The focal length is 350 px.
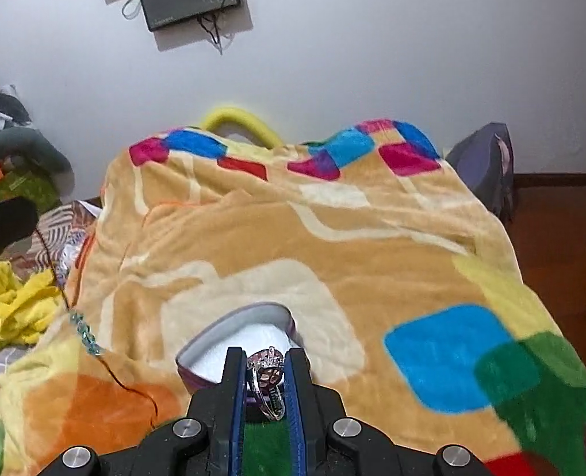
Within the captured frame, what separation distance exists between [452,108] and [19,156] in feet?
6.73

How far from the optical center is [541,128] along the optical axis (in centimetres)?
141.1

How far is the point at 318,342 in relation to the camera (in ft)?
0.93

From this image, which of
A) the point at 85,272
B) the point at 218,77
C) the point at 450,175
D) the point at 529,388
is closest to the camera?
the point at 529,388

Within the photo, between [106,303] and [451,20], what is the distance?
5.198 ft

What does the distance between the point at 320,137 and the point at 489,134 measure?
0.74 meters

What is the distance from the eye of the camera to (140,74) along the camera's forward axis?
1.37 m

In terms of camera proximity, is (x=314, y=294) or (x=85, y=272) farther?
(x=85, y=272)

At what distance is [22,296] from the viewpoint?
1.678 ft

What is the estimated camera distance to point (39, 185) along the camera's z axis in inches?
59.60

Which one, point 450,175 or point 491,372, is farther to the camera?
point 450,175

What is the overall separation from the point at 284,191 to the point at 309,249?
0.947 ft

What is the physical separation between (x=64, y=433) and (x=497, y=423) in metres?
0.30

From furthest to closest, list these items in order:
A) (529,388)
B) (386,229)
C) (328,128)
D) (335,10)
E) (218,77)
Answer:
(328,128), (218,77), (335,10), (386,229), (529,388)

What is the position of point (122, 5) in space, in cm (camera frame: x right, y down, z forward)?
(-70.0, -104.6, 118.0)

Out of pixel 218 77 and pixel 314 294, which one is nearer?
pixel 314 294

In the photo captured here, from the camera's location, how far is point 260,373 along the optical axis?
11.5cm

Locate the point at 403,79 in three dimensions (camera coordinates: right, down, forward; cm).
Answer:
(48.3, -68.1, 136.7)

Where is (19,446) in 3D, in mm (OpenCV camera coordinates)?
(-215, 161, 182)

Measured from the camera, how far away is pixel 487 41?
1.22 metres

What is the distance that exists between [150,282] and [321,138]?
128.0cm

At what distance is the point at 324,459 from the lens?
67 mm

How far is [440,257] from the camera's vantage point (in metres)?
0.35
